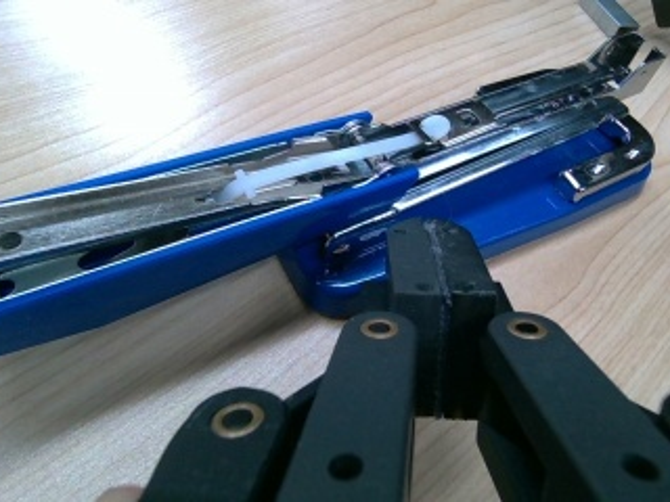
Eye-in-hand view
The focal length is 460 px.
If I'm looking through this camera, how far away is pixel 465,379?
78 mm

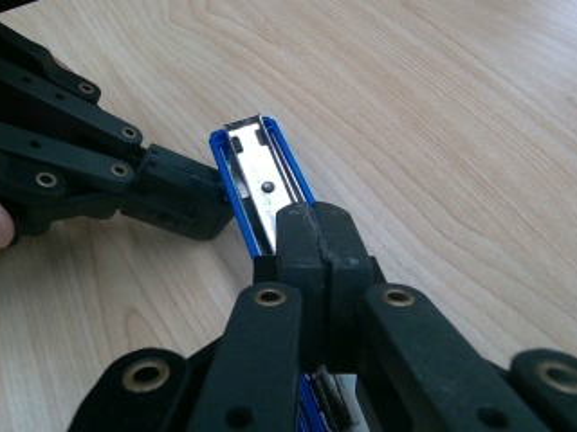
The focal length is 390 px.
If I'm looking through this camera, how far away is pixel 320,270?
78 mm

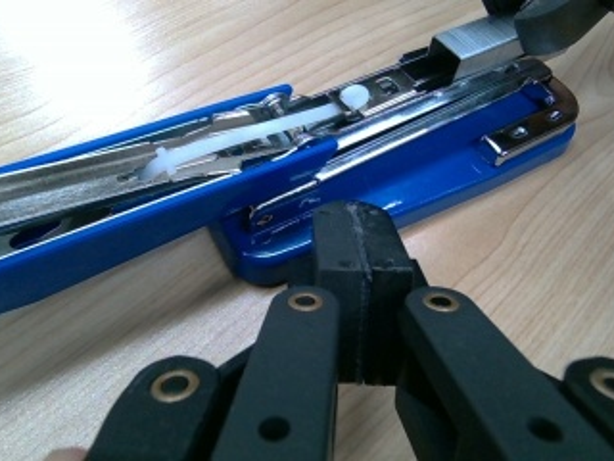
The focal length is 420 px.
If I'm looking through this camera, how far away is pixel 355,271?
70 mm

